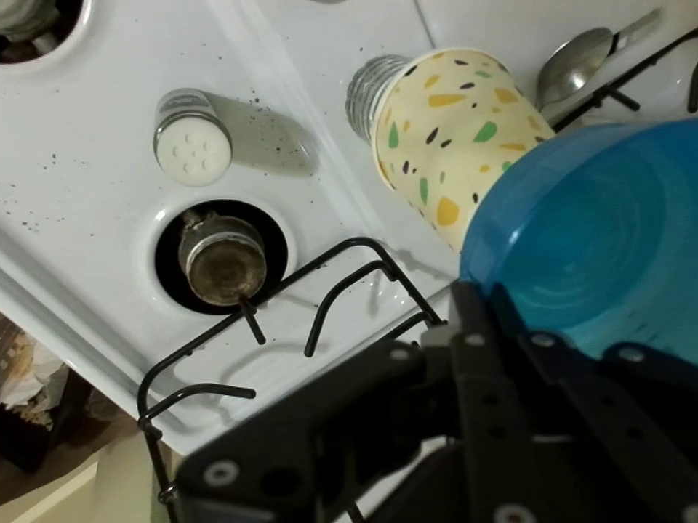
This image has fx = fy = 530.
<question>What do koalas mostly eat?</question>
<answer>Koalas mostly eat eucalyptus leaves.</answer>
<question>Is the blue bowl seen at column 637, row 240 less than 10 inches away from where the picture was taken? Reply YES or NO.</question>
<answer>YES</answer>
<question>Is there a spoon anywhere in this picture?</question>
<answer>Yes, there is.</answer>
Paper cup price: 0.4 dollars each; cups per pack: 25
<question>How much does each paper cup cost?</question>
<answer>0.4 dollars</answer>
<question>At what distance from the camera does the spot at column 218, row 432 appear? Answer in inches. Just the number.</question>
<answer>18.8</answer>
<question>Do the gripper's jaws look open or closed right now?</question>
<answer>The jaws look closed, or nearly so, at the edge of the blue container.</answer>
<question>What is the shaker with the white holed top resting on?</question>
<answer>It is resting on the white stovetop.</answer>
